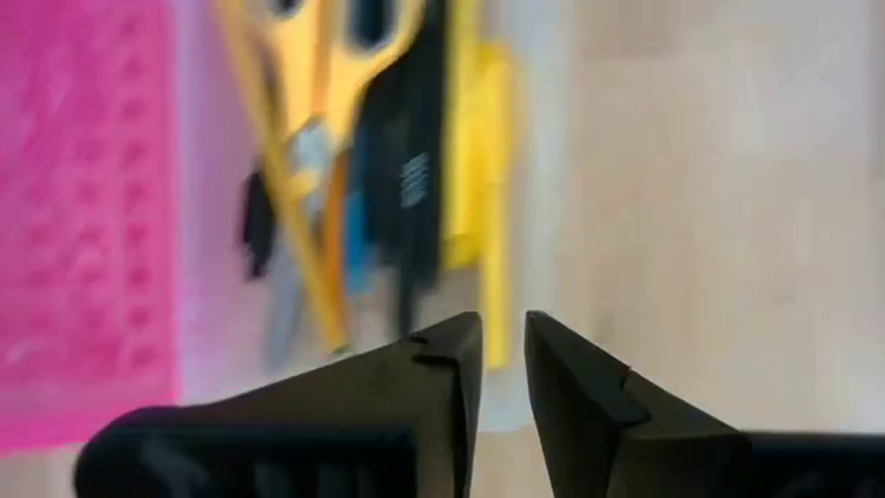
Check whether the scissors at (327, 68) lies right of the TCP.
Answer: no
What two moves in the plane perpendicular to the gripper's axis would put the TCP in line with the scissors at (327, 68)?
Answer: left: 0.058 metres, up: 0.064 metres
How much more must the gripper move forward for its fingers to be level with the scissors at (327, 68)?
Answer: 0.094 metres
